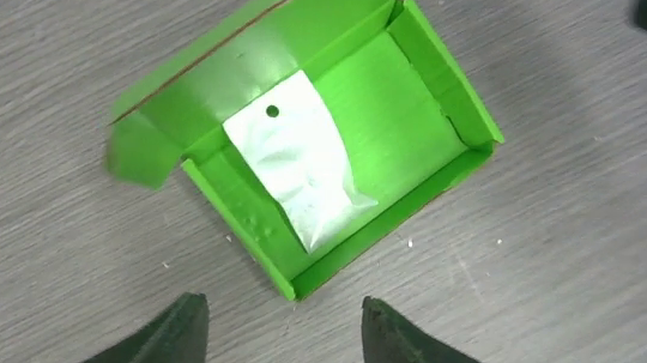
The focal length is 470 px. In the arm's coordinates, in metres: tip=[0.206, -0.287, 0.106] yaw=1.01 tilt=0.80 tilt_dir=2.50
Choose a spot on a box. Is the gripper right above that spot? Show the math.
Box: at (417, 128)
Going straight down, the gripper lands at: (274, 278)
Error right in the image ≈ 0.075 m
Error up in the image ≈ 0.072 m
Image right, in the arm's axes = (cos(yaw), sin(yaw)) = (cos(1.01), sin(1.01)) = (0.532, 0.847)
Image up, in the arm's axes = (-sin(yaw), cos(yaw)) = (-0.847, 0.532)
Move = error right × image right + error up × image up = 0.075 × (0.532, 0.847) + 0.072 × (-0.847, 0.532) = (-0.021, 0.102) m
Goal = tip + move = (0.206, -0.287) + (-0.021, 0.102) = (0.185, -0.185) m
Distance to move = √((-0.021)² + 0.102²) = 0.104 m
Lined up (within 0.02 m)? 0.104 ≥ 0.02, so no
